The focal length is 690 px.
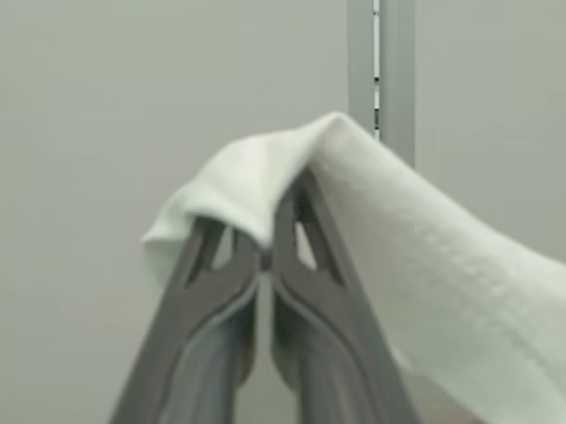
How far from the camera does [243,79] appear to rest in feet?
2.18

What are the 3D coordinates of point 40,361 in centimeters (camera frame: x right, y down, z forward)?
(-22.6, 13.9, 64.7)

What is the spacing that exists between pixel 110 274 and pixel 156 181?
99 mm

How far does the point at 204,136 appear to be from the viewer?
65.8 centimetres

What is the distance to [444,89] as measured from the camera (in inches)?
28.75

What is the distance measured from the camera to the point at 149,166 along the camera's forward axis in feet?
2.13

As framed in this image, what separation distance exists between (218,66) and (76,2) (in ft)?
0.48

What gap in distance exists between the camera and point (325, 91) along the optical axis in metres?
0.69

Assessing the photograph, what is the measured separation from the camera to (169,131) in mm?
650

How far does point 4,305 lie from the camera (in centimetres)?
62.9

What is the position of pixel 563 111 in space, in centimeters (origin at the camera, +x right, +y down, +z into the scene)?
(31.4, -11.4, 77.9)

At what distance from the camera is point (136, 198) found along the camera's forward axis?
65.1cm

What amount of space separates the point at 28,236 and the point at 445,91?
446 millimetres

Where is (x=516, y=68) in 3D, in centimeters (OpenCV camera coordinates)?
(25.5, -15.8, 75.2)

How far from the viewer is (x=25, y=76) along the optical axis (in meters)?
0.60
